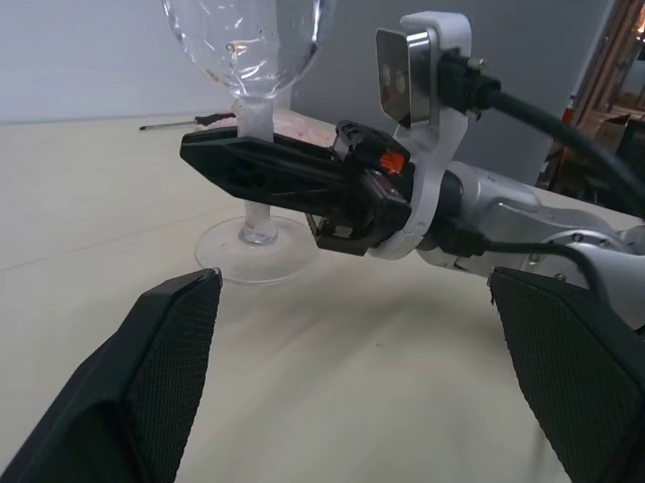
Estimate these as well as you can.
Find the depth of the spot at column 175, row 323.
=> Its depth is about 74 millimeters.
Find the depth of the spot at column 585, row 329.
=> Its depth is about 68 millimeters.
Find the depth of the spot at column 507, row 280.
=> Its depth is about 95 millimeters.
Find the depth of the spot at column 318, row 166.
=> Its depth is about 189 millimeters.
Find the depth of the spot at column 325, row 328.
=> Its depth is about 265 millimeters.
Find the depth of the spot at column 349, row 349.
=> Its depth is about 250 millimeters.
